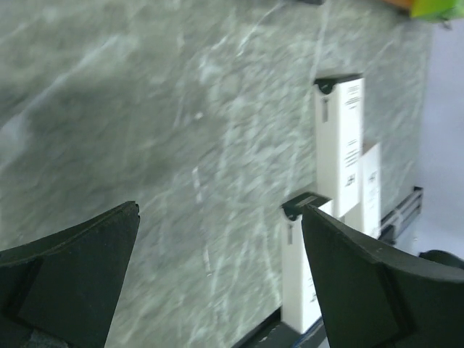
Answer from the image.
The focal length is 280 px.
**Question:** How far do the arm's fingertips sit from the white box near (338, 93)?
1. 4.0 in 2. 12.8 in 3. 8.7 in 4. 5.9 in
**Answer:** 3

